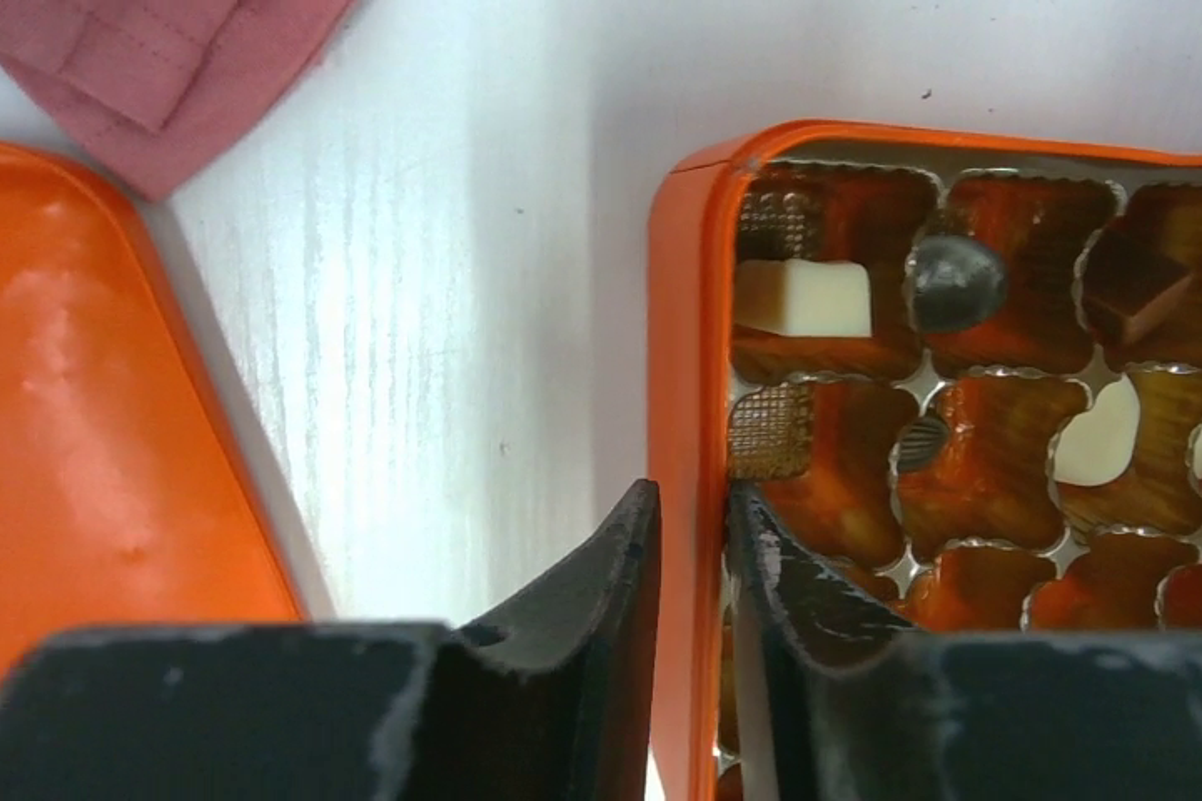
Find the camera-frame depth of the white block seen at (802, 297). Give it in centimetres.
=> About 15.1 centimeters
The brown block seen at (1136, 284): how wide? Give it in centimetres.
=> About 2.3 centimeters
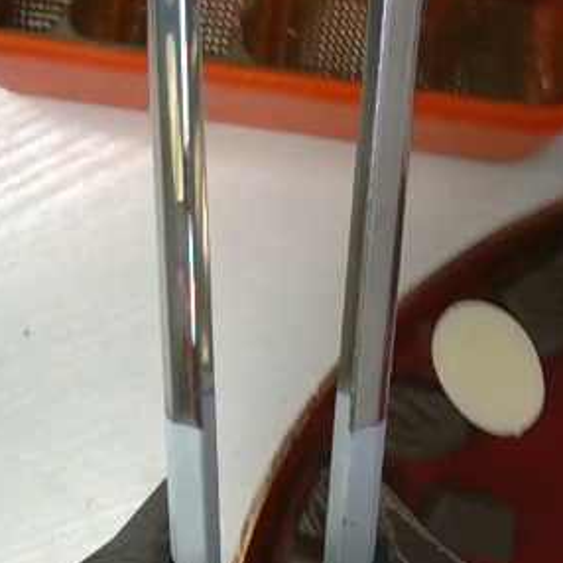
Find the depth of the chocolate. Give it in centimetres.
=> About 23.9 centimeters
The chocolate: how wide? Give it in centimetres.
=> About 2.8 centimeters
